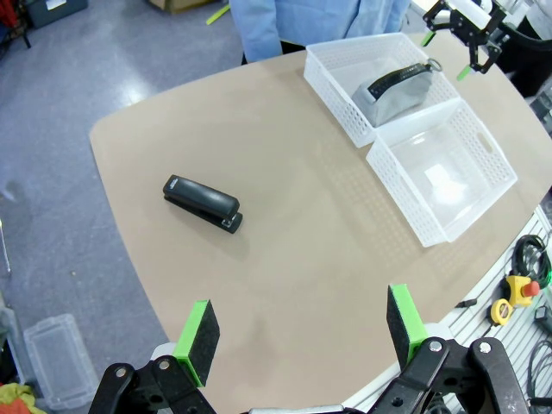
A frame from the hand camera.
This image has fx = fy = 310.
### Which is closer to the camera if you compare the spot at (75, 78) and the spot at (386, 353)?
The spot at (386, 353)

### Which is closer to the camera if you compare the spot at (348, 347) and the spot at (46, 139)?
The spot at (348, 347)

### Which is closer to the camera if you compare the spot at (474, 217) and the spot at (80, 392)?
The spot at (474, 217)

### Which is closer to the camera if you compare the spot at (88, 260) and the stapler near (203, 203)?
The stapler near (203, 203)

### Between the stapler near (203, 203) and the spot at (474, 217), what's the distance? No need to be exact. Say it as you would aloud.
Forty-four centimetres

